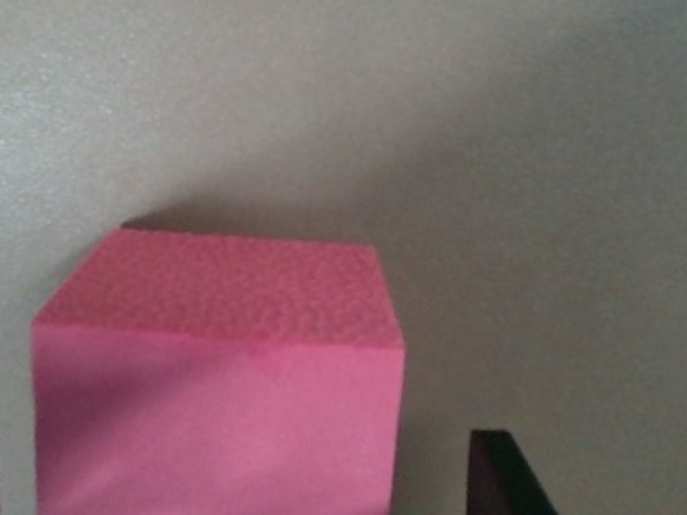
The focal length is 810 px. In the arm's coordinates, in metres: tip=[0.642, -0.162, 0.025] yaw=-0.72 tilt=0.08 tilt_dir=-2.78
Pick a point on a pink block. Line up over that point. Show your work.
Pink block: at (220, 458)
Spot straight below the gripper: (233, 471)
Offset right in the image ≈ 0.002 m
Offset up in the image ≈ 0.019 m
Image right, in the arm's axes = (cos(yaw), sin(yaw)) = (cos(-0.72), sin(-0.72)) = (0.752, -0.659)
Image up, in the arm's axes = (-sin(yaw), cos(yaw)) = (0.659, 0.752)
Move = offset right × image right + offset up × image up = 0.002 × (0.752, -0.659) + 0.019 × (0.659, 0.752) = (0.014, 0.013) m
New position = tip + move = (0.642, -0.162) + (0.014, 0.013) = (0.656, -0.149) m
Length of the move = √(0.014² + 0.013²) = 0.019 m
Lined up before the move (within 0.02 m)? 0.019 < 0.02, so yes
